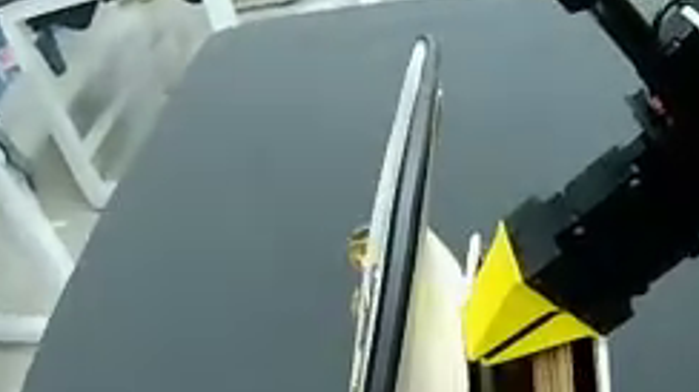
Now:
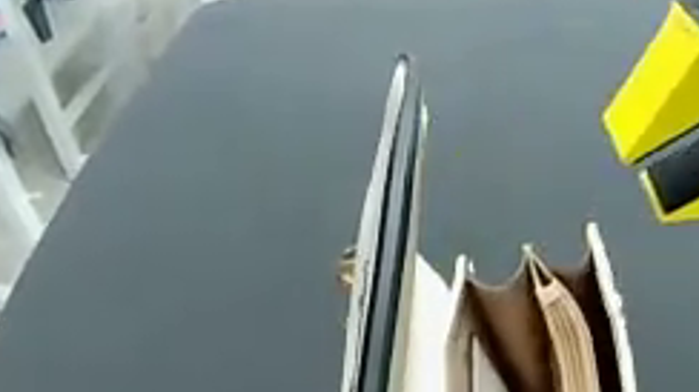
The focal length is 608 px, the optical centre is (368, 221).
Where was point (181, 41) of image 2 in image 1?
[194, 70]
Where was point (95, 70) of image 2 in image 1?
[111, 98]
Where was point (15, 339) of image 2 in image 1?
[50, 371]
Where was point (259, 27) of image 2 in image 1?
[269, 53]
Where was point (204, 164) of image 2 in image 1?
[223, 193]
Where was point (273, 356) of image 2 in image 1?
[298, 376]
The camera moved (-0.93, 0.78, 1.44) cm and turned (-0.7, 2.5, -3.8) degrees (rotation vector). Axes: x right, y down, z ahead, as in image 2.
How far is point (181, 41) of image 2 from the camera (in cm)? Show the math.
Same point in image 1: (194, 70)
Lens distortion: too large to triangulate
Depth by eye ≈ 69.6 cm
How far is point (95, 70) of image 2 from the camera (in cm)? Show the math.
Same point in image 1: (111, 98)
Lens distortion: too large to triangulate
Depth by eye ≈ 245.7 cm
